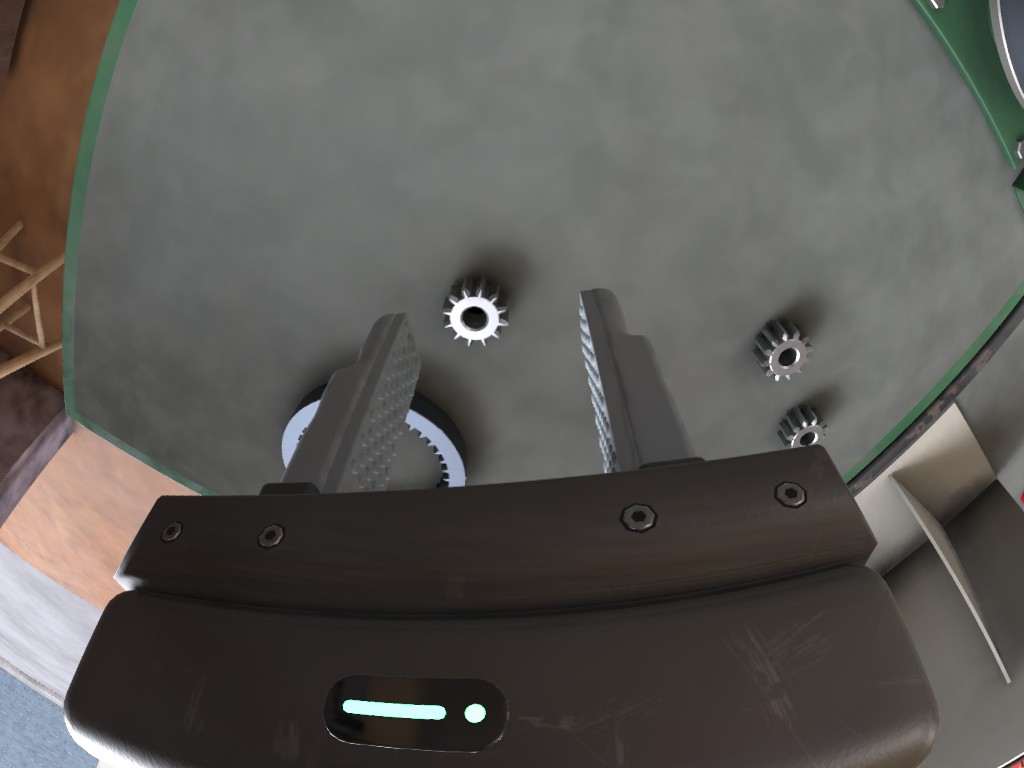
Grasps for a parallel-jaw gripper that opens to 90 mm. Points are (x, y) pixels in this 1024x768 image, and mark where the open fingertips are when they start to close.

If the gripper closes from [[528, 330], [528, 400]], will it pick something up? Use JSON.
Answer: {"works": false, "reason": "misses"}

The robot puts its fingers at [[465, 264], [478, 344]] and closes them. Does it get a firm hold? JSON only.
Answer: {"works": true}

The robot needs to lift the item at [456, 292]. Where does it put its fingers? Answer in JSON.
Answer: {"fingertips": [[423, 297], [529, 314]]}

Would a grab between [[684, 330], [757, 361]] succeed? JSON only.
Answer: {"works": false, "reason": "finger_hits_object"}

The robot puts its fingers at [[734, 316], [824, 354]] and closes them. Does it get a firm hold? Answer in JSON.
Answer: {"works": true}

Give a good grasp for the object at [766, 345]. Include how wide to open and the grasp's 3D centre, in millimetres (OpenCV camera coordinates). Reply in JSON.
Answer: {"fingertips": [[743, 373], [813, 314]], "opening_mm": 56, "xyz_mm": [158, -23, 268]}

